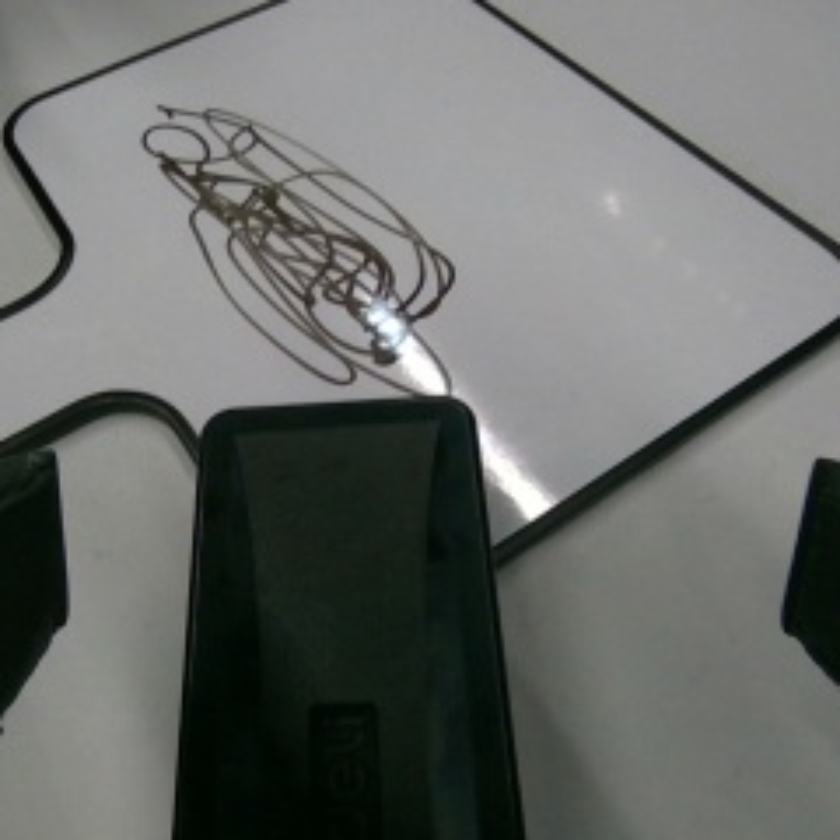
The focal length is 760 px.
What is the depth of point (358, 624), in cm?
11.7
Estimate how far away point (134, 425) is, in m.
0.177
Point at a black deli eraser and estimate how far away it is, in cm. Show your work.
Pixel: (344, 705)
Endpoints: (190, 619), (495, 619)
Apparent size = 495 - 190 = 305 px
True size ≈ 4.7 cm
Distance from the camera = focal length × true size / apparent size = 760 × 4.7 / 305 = 11.7 cm
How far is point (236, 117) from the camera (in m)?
0.233
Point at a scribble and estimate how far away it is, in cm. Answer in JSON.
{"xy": [334, 274], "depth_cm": 19.5}
